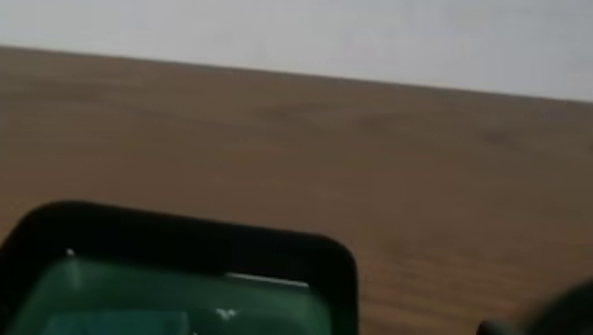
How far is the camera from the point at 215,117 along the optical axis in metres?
0.519

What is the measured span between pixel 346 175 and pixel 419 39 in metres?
0.215

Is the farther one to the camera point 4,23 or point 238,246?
point 4,23

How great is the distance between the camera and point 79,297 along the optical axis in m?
0.311

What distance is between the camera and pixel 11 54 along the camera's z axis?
597 mm

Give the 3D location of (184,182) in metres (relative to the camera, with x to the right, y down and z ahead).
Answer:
(-0.086, 0.011, 0.425)

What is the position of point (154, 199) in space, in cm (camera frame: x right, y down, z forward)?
(-10.3, 2.3, 40.2)

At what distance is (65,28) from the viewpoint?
1.979ft

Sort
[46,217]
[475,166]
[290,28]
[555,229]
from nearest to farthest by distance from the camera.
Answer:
1. [46,217]
2. [555,229]
3. [475,166]
4. [290,28]

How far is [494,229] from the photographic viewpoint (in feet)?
1.368

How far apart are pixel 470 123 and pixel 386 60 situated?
113 mm

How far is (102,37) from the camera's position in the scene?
0.608 meters

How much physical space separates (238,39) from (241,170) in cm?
21.0

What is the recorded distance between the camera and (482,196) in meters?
0.453

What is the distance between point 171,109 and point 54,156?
124mm

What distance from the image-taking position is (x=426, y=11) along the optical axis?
582 mm

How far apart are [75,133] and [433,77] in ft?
1.217

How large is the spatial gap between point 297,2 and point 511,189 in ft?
0.906

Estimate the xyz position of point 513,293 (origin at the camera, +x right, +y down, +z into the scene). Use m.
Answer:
(0.131, 0.077, 0.363)

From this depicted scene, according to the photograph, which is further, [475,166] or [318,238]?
[475,166]

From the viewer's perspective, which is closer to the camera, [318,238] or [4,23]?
[318,238]

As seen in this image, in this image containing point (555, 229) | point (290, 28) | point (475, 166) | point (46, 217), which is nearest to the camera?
point (46, 217)

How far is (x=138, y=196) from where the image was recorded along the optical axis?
1.325 ft
